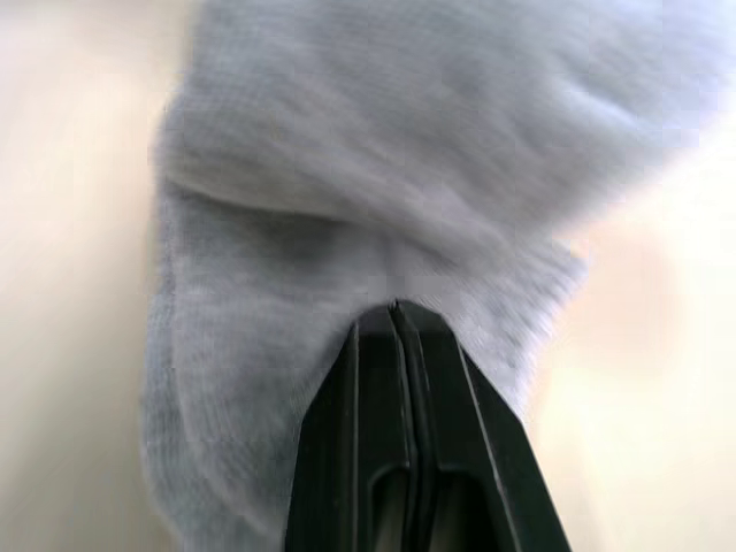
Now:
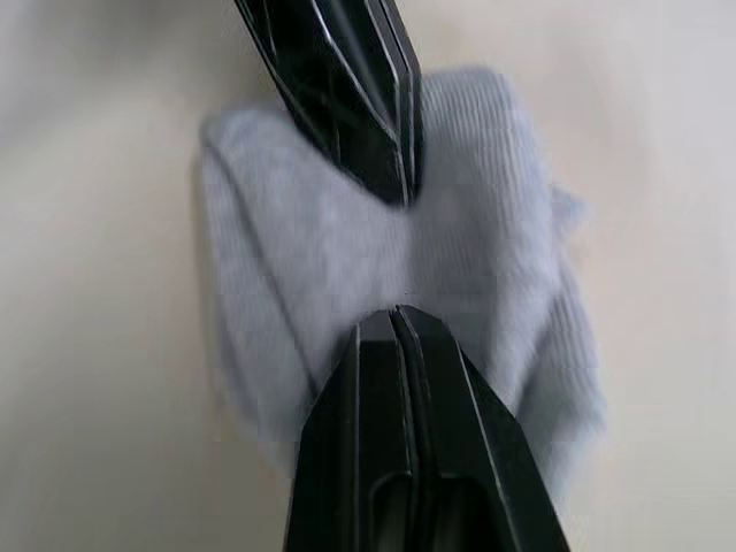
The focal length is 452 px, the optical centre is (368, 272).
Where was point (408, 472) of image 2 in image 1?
on the gripper
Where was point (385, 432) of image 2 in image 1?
on the gripper
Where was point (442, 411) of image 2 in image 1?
on the gripper
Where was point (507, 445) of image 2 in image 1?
on the gripper
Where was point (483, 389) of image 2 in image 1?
on the gripper
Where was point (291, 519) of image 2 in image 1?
on the gripper
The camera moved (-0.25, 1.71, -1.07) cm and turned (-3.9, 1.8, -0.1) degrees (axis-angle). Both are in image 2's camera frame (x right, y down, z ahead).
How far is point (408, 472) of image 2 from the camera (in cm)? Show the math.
Match in image 1: it moves with the camera, so can't triangulate
Depth ~ 5.7 cm
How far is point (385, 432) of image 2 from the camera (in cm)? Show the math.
Match in image 1: it moves with the camera, so can't triangulate
Depth ~ 6.0 cm
